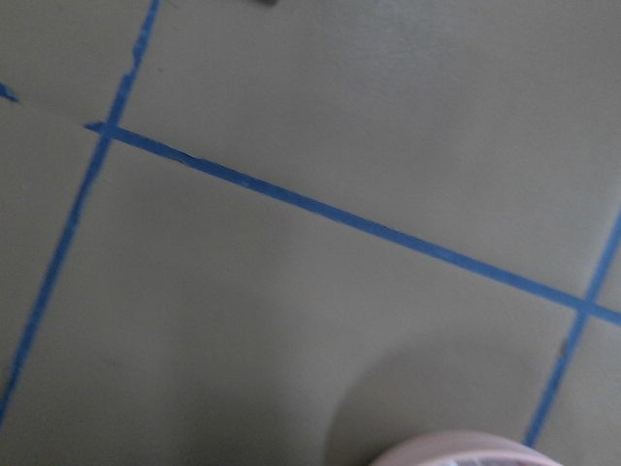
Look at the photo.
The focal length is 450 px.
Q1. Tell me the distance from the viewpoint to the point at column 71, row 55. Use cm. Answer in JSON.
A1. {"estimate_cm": 34.5}

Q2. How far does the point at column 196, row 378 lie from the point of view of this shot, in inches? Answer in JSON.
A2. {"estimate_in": 14.0}

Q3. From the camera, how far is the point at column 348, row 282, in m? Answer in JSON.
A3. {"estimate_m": 0.356}

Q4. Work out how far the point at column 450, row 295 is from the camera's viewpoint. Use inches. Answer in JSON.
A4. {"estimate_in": 14.1}

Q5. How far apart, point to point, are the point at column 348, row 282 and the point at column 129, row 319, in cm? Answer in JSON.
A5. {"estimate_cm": 17.5}

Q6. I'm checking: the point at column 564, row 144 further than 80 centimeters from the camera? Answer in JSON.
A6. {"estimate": false}

